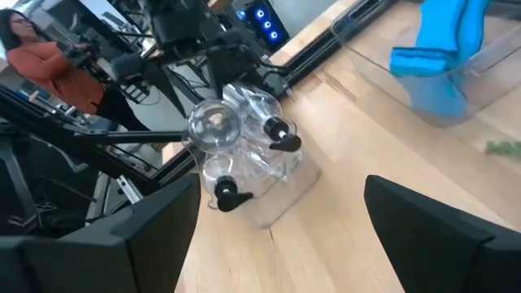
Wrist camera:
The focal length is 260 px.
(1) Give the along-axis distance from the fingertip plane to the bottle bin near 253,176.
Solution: I'd say 27.0 centimetres.
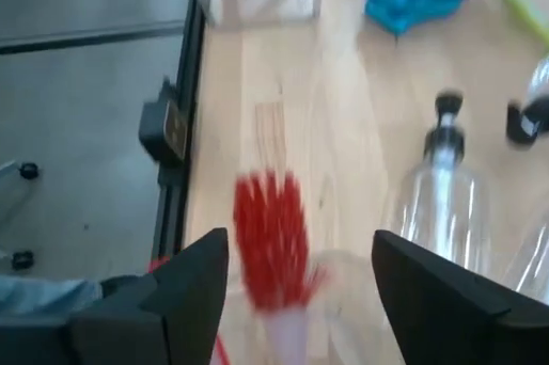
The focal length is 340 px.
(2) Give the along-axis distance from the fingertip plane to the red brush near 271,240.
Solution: I'd say 3.0 centimetres.
